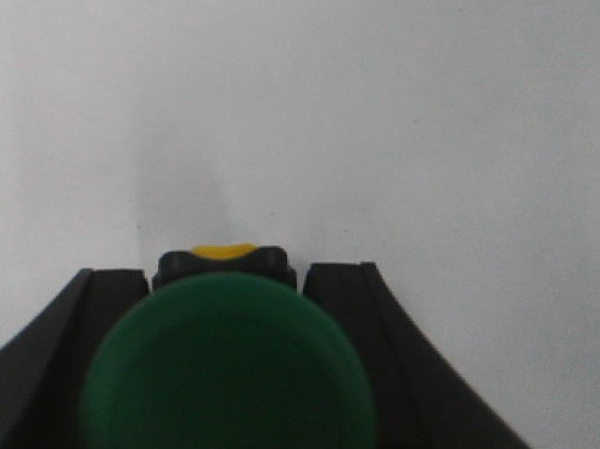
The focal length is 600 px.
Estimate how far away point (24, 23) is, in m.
0.163
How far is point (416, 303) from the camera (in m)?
0.156
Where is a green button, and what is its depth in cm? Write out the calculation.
Location: (225, 375)
Endpoints: (88, 372), (364, 372)
Size in the image = 364 - 88 = 276 px
Actual size ~ 3.5 cm
Depth = focal length * actual size / size in the image = 600 * 3.5 / 276 = 7.6 cm
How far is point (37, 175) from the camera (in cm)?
15.9
